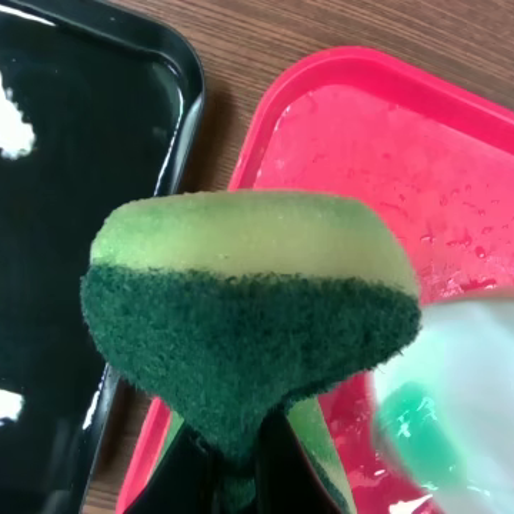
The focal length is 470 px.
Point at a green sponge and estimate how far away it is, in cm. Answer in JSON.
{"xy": [249, 291], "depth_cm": 7.0}
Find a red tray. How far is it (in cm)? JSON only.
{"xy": [510, 206], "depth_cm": 25.2}
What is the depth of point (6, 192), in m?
0.218
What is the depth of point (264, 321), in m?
0.071
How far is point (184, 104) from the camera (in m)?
0.218
